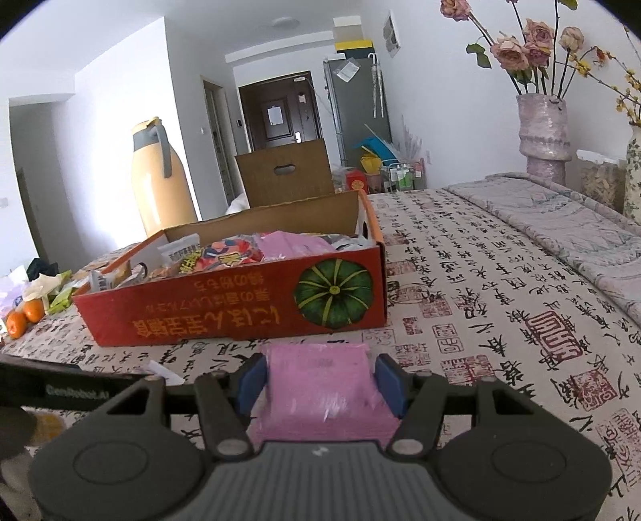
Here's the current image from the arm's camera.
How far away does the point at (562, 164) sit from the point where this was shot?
17.8in

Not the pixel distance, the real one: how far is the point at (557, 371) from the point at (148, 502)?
8.6in

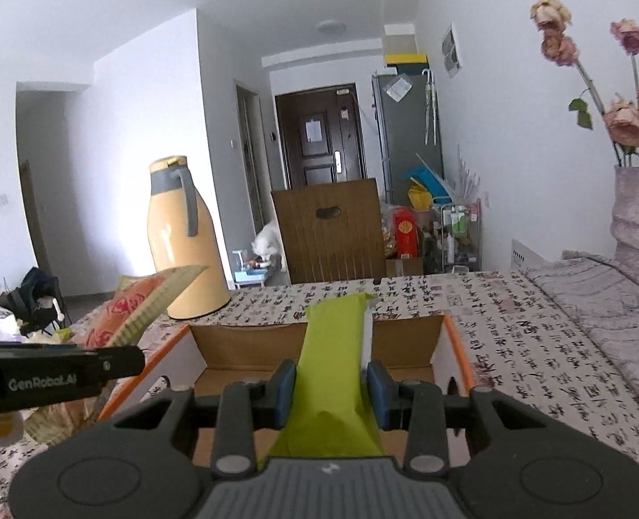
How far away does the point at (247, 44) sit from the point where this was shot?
134.0in

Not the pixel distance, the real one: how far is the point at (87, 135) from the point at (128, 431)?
150.3in

